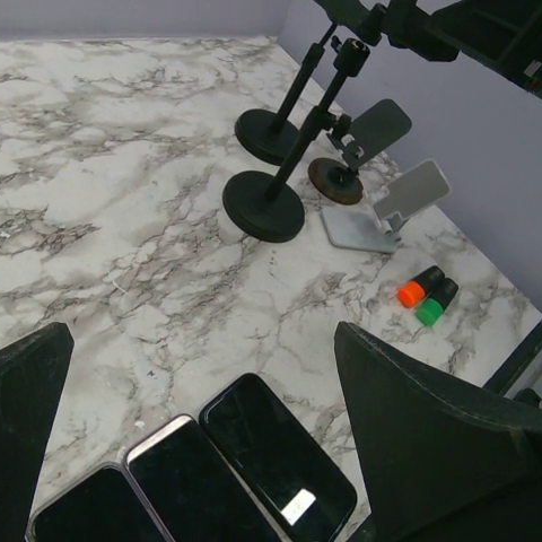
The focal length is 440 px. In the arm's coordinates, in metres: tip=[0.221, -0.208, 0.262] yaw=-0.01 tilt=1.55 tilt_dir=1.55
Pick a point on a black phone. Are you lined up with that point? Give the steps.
Black phone: at (102, 508)
Where the gripper would land if lowered vertically: (100, 491)
Gap right in the picture: about 0.003 m
Gap up in the picture: about -0.012 m
Picture right, in the arm's axes = (cos(yaw), sin(yaw)) = (cos(-0.01), sin(-0.01)) = (1.000, -0.010)
Picture up, in the arm's axes = (-sin(yaw), cos(yaw)) = (0.010, 1.000)
Move = gap right * picture right + gap up * picture up = 0.003 * (1.000, -0.010) + (-0.012) * (0.010, 1.000) = (0.003, -0.012) m
Target = tip + move = (0.221, -0.208) + (0.003, -0.012) = (0.224, -0.220) m
Length of the move = sqrt(0.003^2 + (-0.012)^2) = 0.012 m
Lined up (within 0.02 m)? 0.012 < 0.02, so yes
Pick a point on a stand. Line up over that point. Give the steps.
Stand: at (262, 206)
Where the gripper would land if lowered vertically: (100, 491)
Gap right in the picture: about 0.143 m
Gap up in the picture: about 0.341 m
Picture right, in the arm's axes = (cos(yaw), sin(yaw)) = (cos(-0.01), sin(-0.01)) = (1.000, -0.010)
Picture up, in the arm's axes = (-sin(yaw), cos(yaw)) = (0.010, 1.000)
Move = gap right * picture right + gap up * picture up = 0.143 * (1.000, -0.010) + 0.341 * (0.010, 1.000) = (0.146, 0.340) m
Target = tip + move = (0.221, -0.208) + (0.146, 0.340) = (0.367, 0.132) m
Length of the move = sqrt(0.146^2 + 0.340^2) = 0.370 m
Lined up before moving (within 0.02 m)? 0.370 >= 0.02, so no
